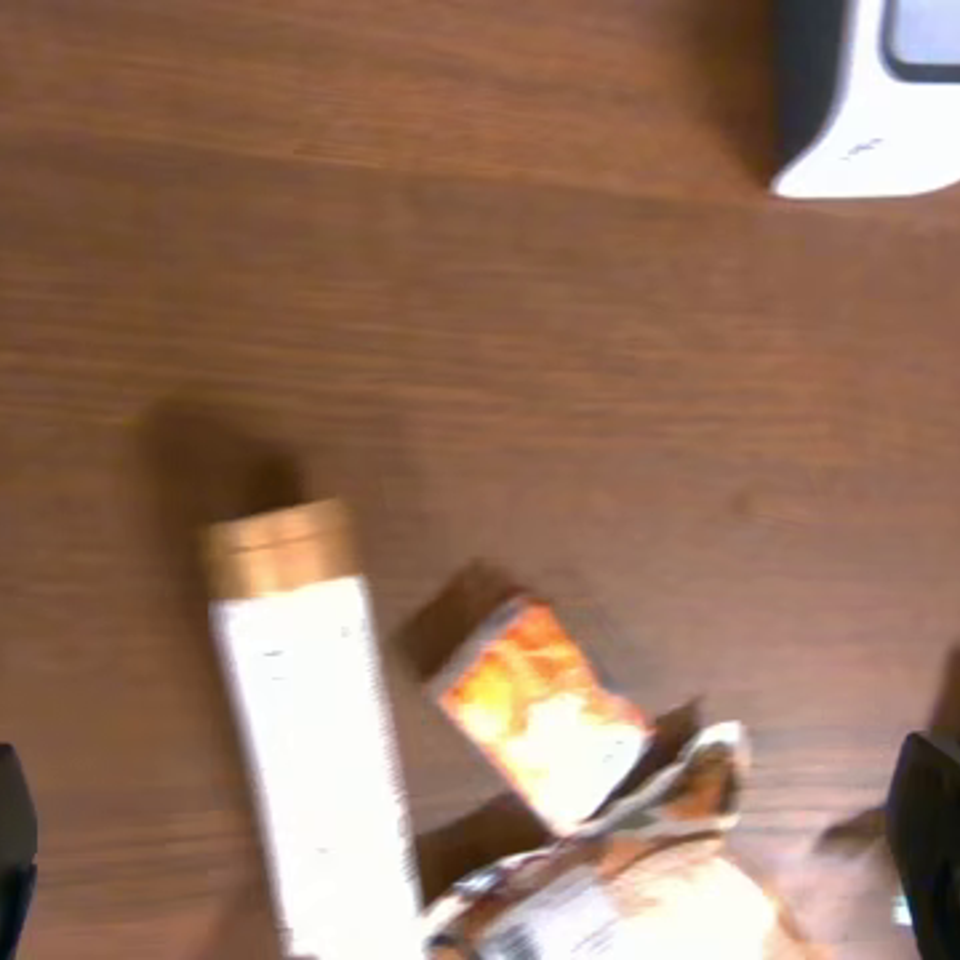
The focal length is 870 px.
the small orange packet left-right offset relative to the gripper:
3.3 centimeters right
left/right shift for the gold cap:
5.9 centimeters left
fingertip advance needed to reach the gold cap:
16.7 centimeters
